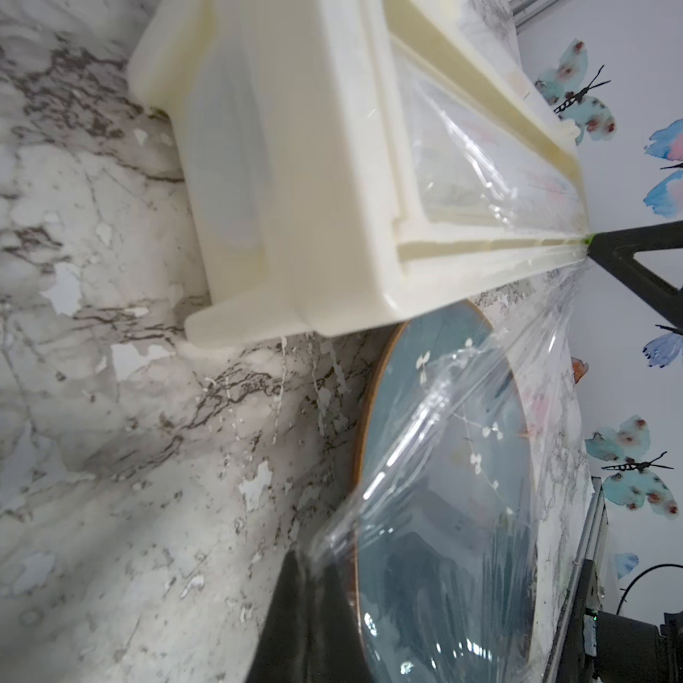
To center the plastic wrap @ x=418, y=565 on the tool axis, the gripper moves 5.7 centimeters to the right and 8.2 centimeters down.
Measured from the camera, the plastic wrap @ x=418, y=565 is 18.4 centimeters away.
